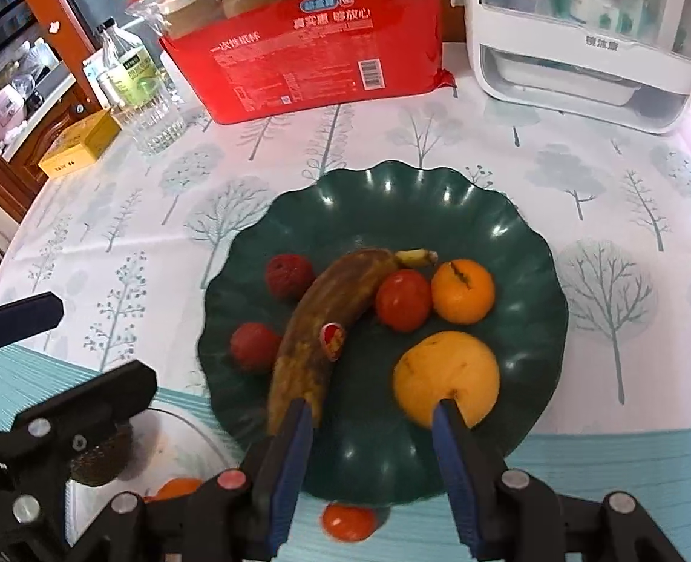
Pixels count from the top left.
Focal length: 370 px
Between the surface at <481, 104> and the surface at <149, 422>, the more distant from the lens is the surface at <481, 104>.
